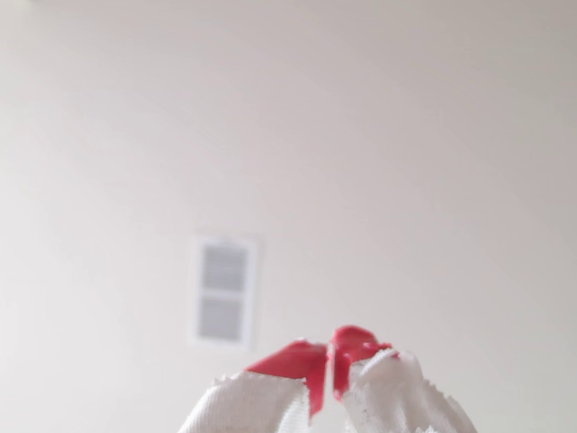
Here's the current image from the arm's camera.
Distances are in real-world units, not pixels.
The distance separating point 53,12 and point 451,346 is roughly 121 cm.
Between point 401,202 and point 138,379, the distance is 70 cm.
The Euclidean distance from point 404,40 to point 84,135 measures 74 cm.
Relative to the camera, point 404,40 sits at a depth of 130 cm.
Seen from the camera, point 506,5 lies at a depth of 129 cm.
From the lens, point 138,379 is about 133 cm away.
